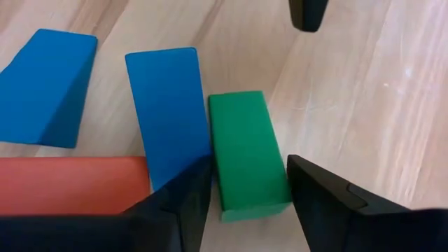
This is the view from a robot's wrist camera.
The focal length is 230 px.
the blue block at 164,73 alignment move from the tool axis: left: 3.4 centimetres, then up: 4.5 centimetres
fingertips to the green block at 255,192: 2.1 centimetres
